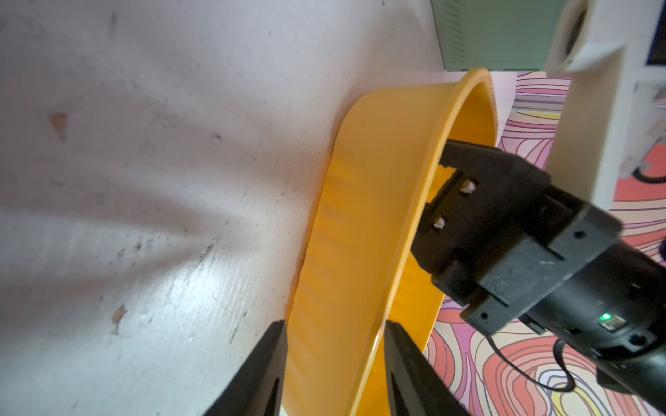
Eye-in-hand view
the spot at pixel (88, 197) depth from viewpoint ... 68 mm
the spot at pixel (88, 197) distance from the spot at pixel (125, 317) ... 44 mm
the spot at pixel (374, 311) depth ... 102 mm
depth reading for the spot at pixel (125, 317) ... 85 mm
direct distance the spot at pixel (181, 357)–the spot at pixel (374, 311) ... 91 mm
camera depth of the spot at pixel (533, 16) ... 154 mm
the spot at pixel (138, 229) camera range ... 80 mm
